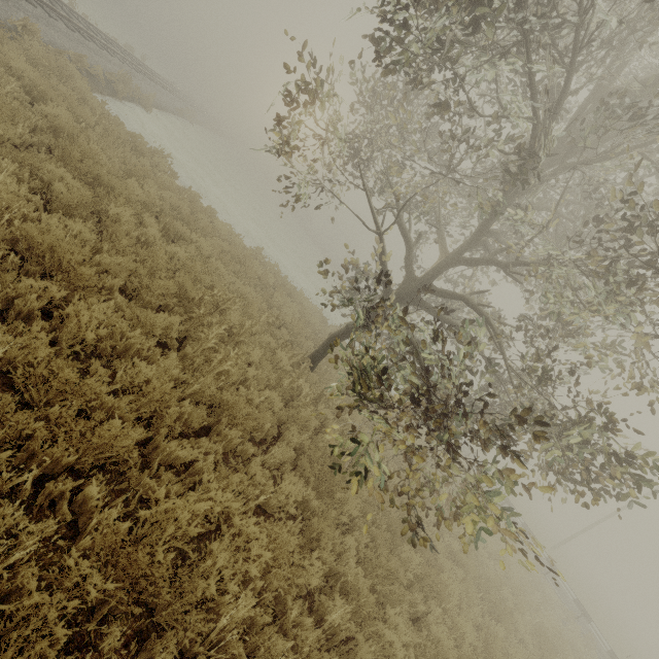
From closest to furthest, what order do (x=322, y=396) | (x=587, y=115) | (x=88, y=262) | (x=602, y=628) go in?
(x=88, y=262), (x=322, y=396), (x=587, y=115), (x=602, y=628)

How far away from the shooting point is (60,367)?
3578 millimetres

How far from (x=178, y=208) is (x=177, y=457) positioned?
319 inches

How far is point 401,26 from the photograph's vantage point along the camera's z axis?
461 cm

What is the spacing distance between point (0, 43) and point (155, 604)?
483 inches

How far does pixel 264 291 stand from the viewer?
11.4 m

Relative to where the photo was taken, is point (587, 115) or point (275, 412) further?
point (587, 115)

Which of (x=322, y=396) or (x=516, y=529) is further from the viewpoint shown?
(x=322, y=396)

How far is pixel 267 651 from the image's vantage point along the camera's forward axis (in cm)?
320

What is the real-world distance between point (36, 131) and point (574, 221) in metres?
13.7

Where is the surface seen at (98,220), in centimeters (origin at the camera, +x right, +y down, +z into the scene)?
(-472, -222, 673)

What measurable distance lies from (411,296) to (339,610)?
6.89 meters

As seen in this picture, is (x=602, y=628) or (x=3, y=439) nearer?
(x=3, y=439)

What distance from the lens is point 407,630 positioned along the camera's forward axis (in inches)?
191

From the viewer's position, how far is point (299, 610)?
391 centimetres

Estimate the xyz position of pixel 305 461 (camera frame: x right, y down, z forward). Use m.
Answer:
(-0.44, 2.43, 6.04)

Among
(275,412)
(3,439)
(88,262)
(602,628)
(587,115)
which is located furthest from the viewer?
(602,628)

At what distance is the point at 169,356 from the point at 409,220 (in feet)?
21.7

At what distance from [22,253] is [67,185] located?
250 cm

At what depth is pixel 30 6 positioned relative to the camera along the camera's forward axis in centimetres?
1088

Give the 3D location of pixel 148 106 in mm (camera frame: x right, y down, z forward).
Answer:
(-10172, -12548, 18547)

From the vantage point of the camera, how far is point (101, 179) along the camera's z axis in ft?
23.0
